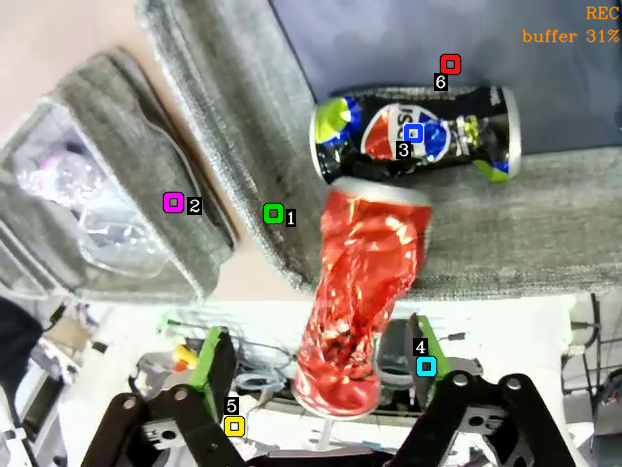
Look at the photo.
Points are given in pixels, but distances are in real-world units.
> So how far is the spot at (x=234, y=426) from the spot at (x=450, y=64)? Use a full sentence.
The Euclidean distance from the spot at (x=234, y=426) to the spot at (x=450, y=64) measures 45.5 inches.
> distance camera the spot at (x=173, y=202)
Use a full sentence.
The camera sees the spot at (x=173, y=202) at a depth of 10.7 inches.
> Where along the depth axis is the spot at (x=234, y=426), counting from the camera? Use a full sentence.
Measured from the camera, the spot at (x=234, y=426) is 40.8 inches away.
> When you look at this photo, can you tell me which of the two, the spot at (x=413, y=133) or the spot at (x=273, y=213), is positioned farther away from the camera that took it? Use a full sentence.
Of the two, the spot at (x=413, y=133) and the spot at (x=273, y=213), the farther is the spot at (x=273, y=213).
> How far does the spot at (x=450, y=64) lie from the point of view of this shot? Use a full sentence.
From the viewpoint of this photo, the spot at (x=450, y=64) is 6.8 inches away.
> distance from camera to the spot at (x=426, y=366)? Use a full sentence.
In camera coordinates, the spot at (x=426, y=366) has a depth of 4.3 inches.
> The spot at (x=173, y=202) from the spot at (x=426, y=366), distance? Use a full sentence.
Going straight from the spot at (x=173, y=202) to the spot at (x=426, y=366) covers 9.0 inches.
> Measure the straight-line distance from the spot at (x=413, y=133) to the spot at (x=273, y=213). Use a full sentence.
Measured in 3D, the distance from the spot at (x=413, y=133) to the spot at (x=273, y=213) is 3.9 inches.
